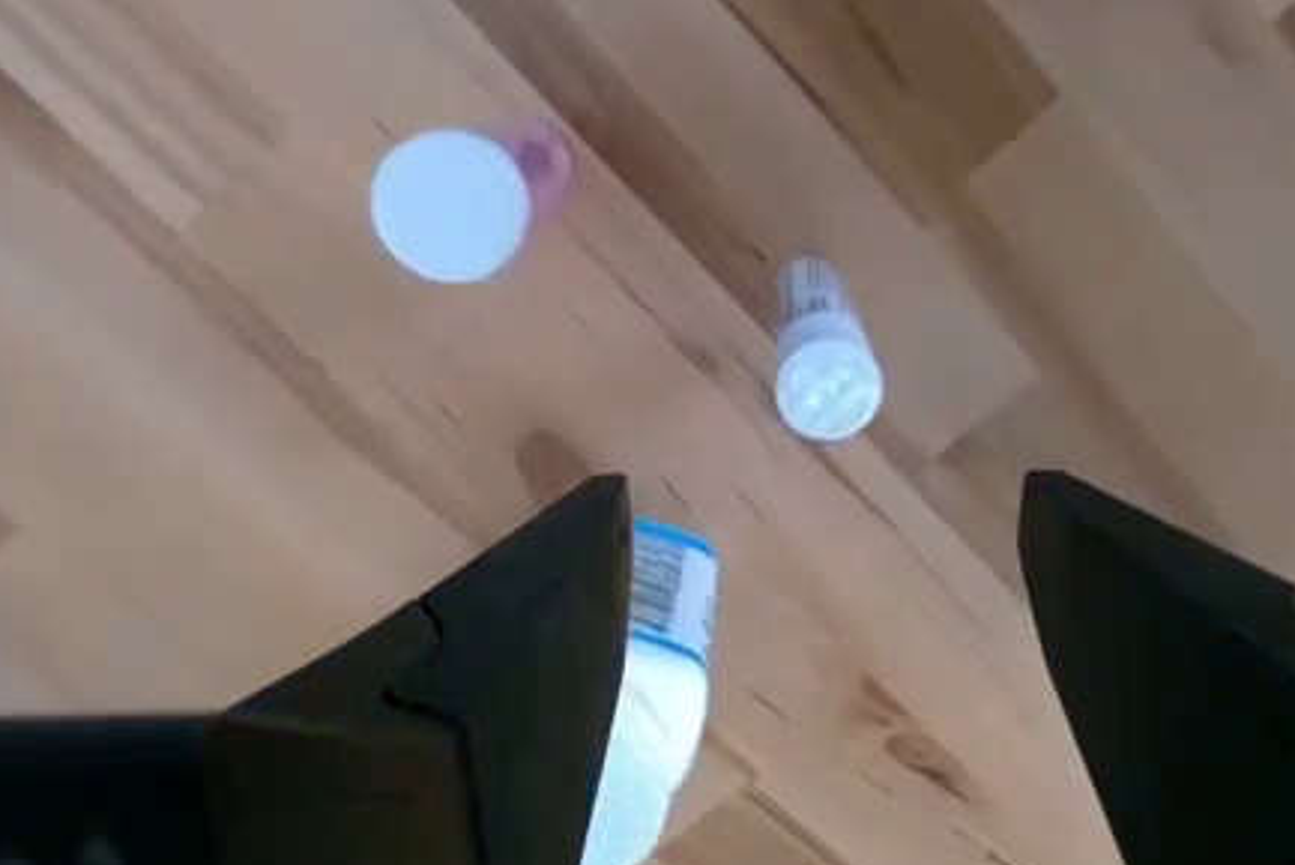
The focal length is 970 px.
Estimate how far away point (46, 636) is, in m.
0.261
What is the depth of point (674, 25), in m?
0.217
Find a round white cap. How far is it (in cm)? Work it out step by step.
Location: (447, 184)
Opposite edges: (372, 205), (527, 205)
Span in the image = 527 − 372 = 155 px
Physical span ≈ 2.6 cm
Distance from the camera = focal length × physical span / span in the image = 970 × 2.6 / 155 = 16.3 cm
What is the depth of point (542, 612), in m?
0.073
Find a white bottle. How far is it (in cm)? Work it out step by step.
Location: (826, 357)
Opposite edges: (778, 347), (870, 352)
Span in the image = √((870 − 778)² + (352 − 347)²) = 92 px
Physical span ≈ 1.6 cm
Distance from the camera = focal length × physical span / span in the image = 970 × 1.6 / 92 = 16.9 cm
